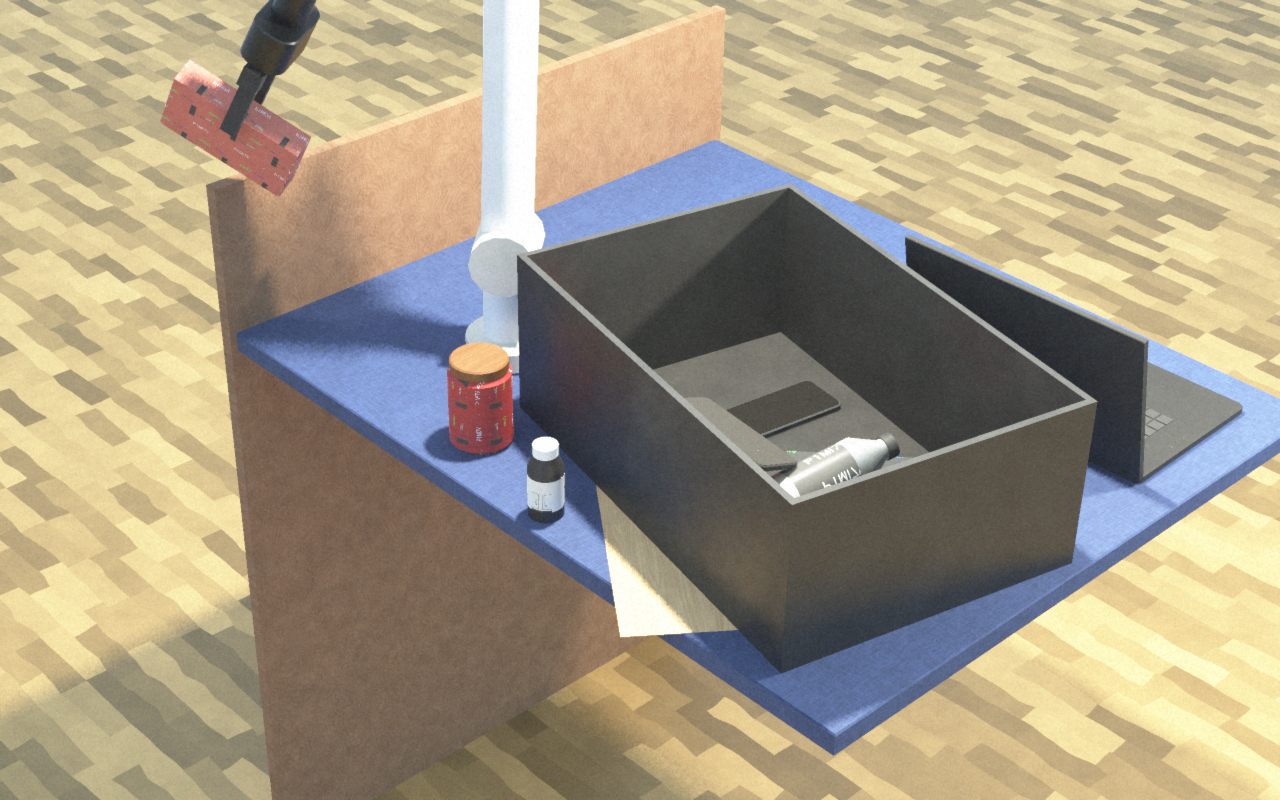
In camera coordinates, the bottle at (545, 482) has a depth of 2.42 m.
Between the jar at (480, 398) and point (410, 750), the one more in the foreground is the jar at (480, 398).
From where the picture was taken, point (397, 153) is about 2.87 m away.
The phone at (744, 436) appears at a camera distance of 2.40 m.
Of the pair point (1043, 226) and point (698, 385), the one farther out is point (1043, 226).
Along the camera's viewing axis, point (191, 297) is 4.78 m out.
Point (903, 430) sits 2.62 m from the camera.
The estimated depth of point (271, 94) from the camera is 5.72 m.
